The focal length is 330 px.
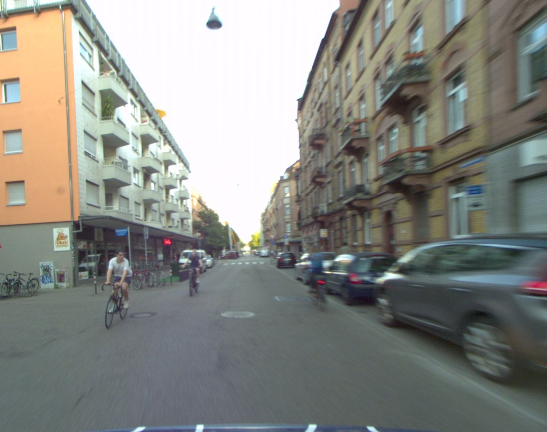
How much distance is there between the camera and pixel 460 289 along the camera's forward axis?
4.74 meters

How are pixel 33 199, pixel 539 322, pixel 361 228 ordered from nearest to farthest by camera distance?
1. pixel 539 322
2. pixel 33 199
3. pixel 361 228

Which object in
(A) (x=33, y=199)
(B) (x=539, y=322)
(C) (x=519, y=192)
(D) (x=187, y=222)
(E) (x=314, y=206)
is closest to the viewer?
(B) (x=539, y=322)

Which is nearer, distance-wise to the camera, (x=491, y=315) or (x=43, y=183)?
(x=491, y=315)

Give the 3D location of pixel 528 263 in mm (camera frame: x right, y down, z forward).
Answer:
(2494, 529, 4006)

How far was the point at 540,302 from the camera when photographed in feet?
12.3

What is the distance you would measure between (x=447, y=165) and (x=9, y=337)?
14.6 m

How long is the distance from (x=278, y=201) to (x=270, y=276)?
57648 millimetres

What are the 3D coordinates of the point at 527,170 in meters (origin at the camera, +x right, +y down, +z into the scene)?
(5.25, -0.87, 8.76)

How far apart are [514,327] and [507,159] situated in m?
8.73

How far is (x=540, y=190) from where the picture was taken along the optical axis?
1041cm

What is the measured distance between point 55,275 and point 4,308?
17.5 feet

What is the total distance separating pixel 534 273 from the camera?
3908mm

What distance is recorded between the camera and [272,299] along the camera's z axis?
11.5m

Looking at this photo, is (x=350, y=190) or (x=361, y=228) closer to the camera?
(x=361, y=228)

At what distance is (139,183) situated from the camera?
26.6m

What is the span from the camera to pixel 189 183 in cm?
5118

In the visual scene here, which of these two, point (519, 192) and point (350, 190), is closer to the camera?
point (519, 192)

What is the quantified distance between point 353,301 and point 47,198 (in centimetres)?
1563

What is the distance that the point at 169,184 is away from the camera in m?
35.1

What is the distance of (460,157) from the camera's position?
43.5 feet

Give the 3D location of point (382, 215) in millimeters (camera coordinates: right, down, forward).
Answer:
(5524, 111, 19867)

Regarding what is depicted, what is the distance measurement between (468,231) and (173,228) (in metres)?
27.6
